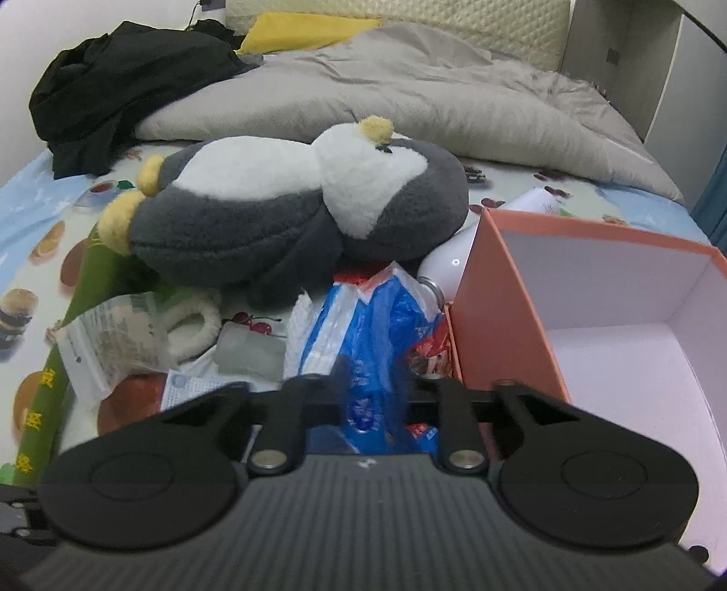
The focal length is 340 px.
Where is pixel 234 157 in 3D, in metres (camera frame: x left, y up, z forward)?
(0.106, 0.097, 0.240)

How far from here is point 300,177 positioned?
9.78 inches

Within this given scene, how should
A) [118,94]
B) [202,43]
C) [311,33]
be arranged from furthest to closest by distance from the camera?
[311,33], [202,43], [118,94]

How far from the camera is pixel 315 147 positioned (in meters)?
0.271

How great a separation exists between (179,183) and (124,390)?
16.6 centimetres

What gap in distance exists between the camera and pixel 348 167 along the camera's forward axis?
0.817ft

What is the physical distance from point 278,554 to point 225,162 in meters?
0.259

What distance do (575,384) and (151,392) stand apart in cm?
33.6

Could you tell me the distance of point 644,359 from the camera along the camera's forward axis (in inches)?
9.87

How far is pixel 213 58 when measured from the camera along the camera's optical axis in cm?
56.5

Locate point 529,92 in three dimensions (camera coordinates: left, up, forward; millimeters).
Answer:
(-382, 452, 648)

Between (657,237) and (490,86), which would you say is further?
(490,86)

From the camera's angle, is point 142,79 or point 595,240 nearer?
point 595,240

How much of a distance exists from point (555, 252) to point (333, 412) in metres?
0.193

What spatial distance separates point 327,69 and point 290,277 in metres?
0.602

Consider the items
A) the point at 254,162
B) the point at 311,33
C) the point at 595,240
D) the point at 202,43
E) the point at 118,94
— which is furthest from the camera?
the point at 311,33

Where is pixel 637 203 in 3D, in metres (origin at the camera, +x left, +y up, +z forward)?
(-0.523, 0.151, 0.491)

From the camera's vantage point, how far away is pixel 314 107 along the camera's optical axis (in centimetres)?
43.6

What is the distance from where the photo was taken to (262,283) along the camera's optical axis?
251mm

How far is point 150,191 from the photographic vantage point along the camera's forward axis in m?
0.268

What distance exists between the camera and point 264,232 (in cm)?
22.9

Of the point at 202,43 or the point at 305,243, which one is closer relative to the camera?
the point at 305,243

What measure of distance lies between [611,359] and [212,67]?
83.6 centimetres
